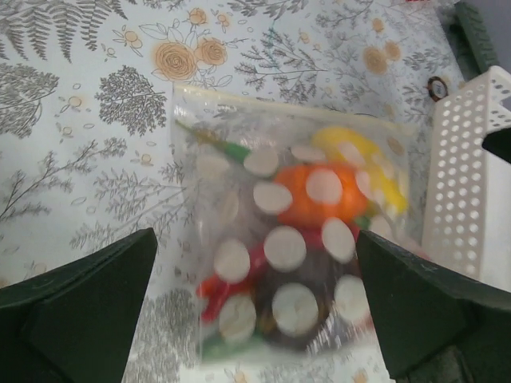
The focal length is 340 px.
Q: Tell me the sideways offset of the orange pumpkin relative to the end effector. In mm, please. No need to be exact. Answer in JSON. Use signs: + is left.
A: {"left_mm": -49}
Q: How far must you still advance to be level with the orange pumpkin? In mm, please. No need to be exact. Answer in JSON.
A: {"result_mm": 94}
